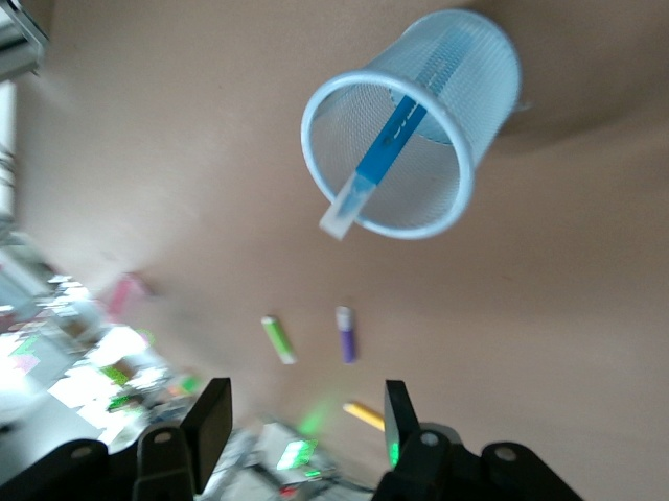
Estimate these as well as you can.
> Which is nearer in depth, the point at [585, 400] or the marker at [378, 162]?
the marker at [378, 162]
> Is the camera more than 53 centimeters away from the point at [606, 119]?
no
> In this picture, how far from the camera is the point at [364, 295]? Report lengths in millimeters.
470 millimeters
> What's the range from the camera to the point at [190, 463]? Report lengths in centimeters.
11.2 centimeters
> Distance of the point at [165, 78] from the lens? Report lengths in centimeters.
39.5 centimeters
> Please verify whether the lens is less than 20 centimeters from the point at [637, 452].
no
